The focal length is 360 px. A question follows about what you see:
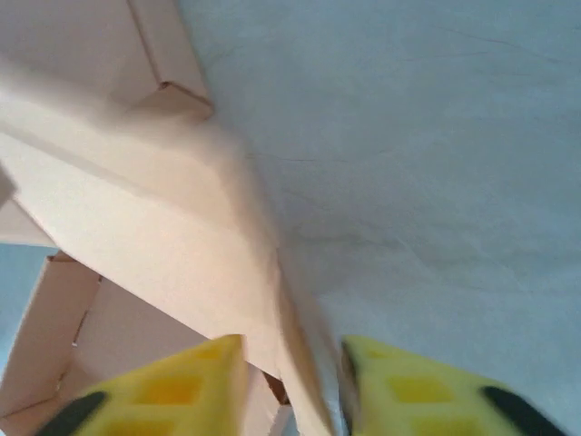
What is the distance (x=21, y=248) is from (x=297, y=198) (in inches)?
8.64

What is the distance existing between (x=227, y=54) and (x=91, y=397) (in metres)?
0.18

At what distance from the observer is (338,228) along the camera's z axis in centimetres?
18.2

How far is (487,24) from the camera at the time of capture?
0.15 metres

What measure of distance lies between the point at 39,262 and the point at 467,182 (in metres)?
0.28

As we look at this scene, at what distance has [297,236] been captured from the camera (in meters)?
0.19

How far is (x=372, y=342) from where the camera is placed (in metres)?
0.08

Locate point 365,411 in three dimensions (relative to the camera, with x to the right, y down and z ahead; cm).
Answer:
(1.4, 3.4, 6.3)

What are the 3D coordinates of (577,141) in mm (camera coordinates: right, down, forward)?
(120, -32, 146)

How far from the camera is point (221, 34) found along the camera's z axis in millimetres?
200

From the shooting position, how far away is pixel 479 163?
0.16 meters

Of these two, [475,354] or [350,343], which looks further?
[475,354]

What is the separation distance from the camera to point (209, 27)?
0.665 ft

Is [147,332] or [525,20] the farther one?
[147,332]

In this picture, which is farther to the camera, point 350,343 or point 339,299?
point 339,299

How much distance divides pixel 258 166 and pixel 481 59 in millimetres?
117

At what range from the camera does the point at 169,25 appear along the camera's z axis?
187 millimetres
